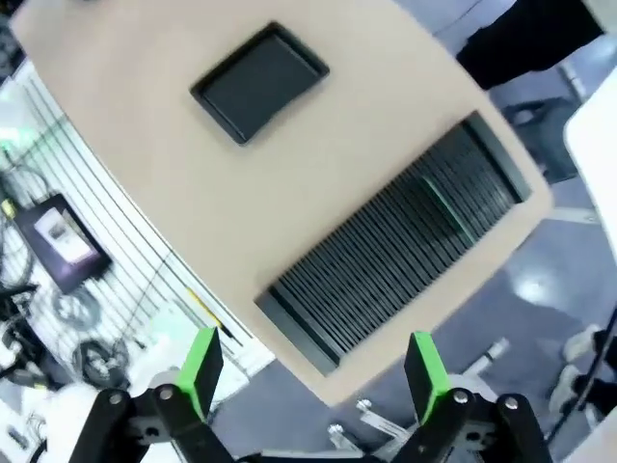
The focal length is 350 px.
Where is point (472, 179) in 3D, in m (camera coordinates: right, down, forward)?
(0.279, -0.103, 0.535)

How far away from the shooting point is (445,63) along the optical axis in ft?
1.744

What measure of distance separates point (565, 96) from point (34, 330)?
2.497m

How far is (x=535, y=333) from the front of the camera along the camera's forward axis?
153.7cm

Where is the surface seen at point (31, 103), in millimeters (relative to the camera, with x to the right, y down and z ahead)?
(-735, -363, 649)

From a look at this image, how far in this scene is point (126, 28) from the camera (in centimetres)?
51.4

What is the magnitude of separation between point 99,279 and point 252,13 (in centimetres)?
65.5

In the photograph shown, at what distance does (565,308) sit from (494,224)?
153.9cm

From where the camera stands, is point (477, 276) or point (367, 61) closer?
point (367, 61)

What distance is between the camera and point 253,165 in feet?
1.806

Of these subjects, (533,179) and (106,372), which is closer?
(533,179)

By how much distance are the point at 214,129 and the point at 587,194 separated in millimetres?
1899

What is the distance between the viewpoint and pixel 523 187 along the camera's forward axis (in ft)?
1.678

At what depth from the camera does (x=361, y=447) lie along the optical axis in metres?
1.554

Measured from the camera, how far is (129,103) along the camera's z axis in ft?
1.746

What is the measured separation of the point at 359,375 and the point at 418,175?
36.8 centimetres

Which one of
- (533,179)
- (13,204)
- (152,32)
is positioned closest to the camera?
(152,32)

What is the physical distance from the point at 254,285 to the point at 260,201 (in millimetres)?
142

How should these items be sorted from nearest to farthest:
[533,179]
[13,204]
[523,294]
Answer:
[533,179]
[13,204]
[523,294]

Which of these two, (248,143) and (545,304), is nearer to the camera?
(248,143)

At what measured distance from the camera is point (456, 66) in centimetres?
53.2

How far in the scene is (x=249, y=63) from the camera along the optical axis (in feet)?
1.732

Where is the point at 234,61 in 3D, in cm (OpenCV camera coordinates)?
(-12.4, -30.1, 51.7)
